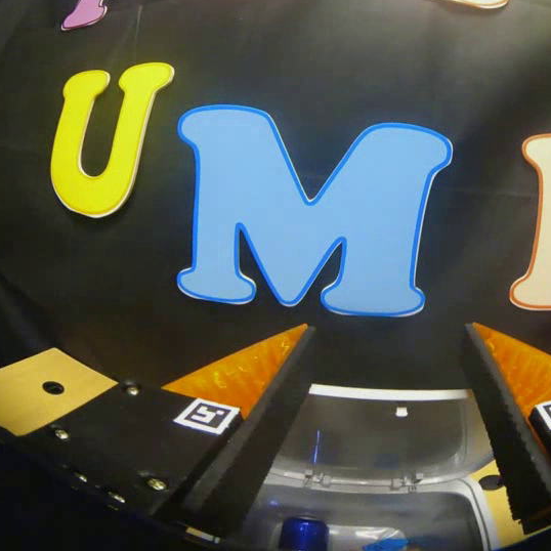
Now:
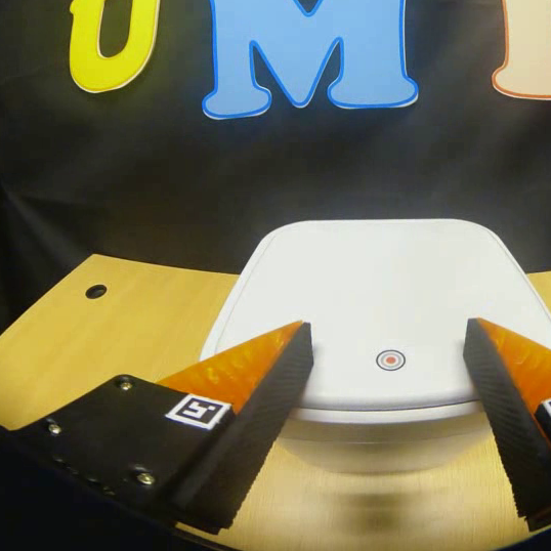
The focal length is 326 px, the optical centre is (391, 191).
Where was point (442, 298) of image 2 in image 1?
out of view
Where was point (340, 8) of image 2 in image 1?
[348, 199]
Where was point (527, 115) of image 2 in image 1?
[541, 320]
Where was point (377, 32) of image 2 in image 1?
[388, 233]
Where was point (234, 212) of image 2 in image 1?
hidden
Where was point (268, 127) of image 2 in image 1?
[250, 318]
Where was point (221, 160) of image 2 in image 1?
[197, 335]
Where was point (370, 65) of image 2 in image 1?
[374, 272]
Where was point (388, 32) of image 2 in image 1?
[401, 234]
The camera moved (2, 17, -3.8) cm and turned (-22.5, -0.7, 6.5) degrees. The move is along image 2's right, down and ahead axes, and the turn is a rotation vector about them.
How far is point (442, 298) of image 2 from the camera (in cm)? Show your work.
Same point in image 1: out of view, so can't triangulate
Depth ≈ 19.5 cm
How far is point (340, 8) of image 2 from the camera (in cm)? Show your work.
Same point in image 1: (348, 199)
Lens distortion: too large to triangulate
Depth ≈ 41.0 cm
